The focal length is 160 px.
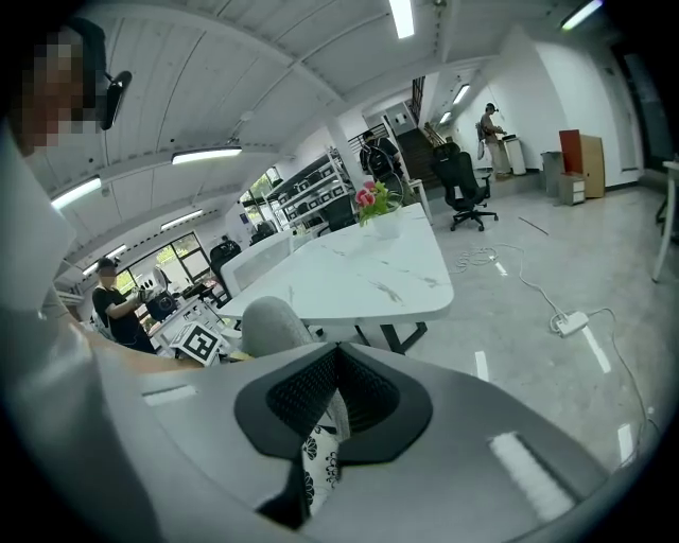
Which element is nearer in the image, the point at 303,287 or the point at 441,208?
the point at 303,287

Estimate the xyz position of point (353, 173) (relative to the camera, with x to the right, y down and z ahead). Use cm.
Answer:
(28.3, -187.4, 302.3)

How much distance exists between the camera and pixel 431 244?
28.1 centimetres

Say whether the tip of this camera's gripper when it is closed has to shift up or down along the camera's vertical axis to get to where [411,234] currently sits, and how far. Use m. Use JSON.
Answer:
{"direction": "up", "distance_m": 0.126}

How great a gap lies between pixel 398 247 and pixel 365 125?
9523mm

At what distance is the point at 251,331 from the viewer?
11.16 inches

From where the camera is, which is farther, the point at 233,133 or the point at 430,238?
the point at 233,133

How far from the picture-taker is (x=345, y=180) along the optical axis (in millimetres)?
2983

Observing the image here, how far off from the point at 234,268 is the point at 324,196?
2966 mm

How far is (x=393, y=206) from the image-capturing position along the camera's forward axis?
36.4cm

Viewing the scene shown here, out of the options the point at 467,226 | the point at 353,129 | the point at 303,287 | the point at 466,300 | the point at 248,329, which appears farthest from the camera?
the point at 353,129

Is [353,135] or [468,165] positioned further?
[353,135]

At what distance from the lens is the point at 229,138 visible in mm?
2040

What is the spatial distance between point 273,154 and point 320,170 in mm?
1439

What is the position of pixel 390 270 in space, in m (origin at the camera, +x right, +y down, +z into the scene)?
(0.086, 0.011, 0.264)

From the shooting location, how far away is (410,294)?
190 millimetres

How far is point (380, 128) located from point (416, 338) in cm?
919.4

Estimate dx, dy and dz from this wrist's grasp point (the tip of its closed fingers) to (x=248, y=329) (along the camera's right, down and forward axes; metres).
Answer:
(-0.182, 0.081, 0.185)

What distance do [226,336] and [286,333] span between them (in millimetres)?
789

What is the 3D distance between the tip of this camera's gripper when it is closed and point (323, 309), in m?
0.144

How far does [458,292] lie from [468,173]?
4.336ft

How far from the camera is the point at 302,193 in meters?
3.154

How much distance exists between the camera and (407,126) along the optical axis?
249.68 inches

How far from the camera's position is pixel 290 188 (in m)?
3.582

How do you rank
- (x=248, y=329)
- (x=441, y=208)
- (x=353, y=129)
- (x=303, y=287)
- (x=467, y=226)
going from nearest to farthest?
(x=248, y=329), (x=303, y=287), (x=467, y=226), (x=441, y=208), (x=353, y=129)

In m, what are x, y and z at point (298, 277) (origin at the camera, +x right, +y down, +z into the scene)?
(-0.120, 0.037, 0.456)

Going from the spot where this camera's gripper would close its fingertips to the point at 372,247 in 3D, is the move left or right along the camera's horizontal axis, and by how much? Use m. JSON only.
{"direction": "right", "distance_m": 0.092}
